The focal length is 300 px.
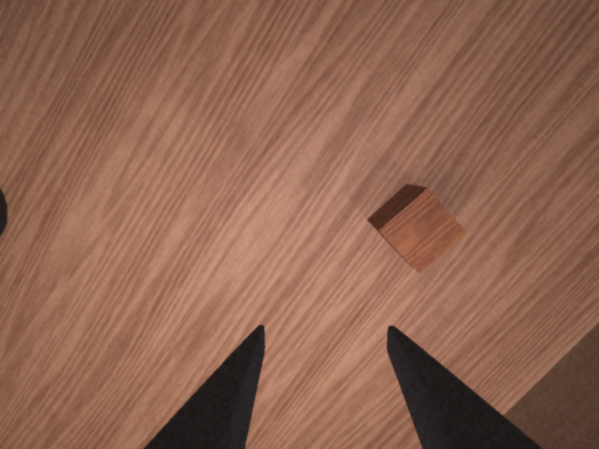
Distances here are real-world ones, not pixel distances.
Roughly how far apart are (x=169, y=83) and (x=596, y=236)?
16.52 inches

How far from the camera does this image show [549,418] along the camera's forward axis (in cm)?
119.8

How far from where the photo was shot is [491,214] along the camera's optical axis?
0.285 metres

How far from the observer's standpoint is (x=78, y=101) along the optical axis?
0.896ft

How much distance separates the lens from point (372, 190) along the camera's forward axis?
0.928ft

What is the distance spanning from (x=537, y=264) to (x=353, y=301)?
0.591 feet

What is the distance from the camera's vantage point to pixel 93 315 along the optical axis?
0.314m

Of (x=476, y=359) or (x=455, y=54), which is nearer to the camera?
(x=455, y=54)

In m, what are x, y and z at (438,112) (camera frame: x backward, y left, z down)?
(-0.268, -0.123, -0.099)

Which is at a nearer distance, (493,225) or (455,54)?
(455,54)

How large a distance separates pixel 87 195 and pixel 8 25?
0.156 meters

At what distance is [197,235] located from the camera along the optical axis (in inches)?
11.62

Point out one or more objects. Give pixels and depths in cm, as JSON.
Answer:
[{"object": "block", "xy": [417, 226], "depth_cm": 23.8}]

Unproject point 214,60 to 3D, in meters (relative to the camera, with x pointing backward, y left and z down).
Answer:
(-0.264, 0.074, -0.143)

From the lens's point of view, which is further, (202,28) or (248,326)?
(248,326)

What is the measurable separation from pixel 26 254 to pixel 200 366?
20.8 centimetres

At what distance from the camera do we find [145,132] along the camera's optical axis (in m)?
0.277

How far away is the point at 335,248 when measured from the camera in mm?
294
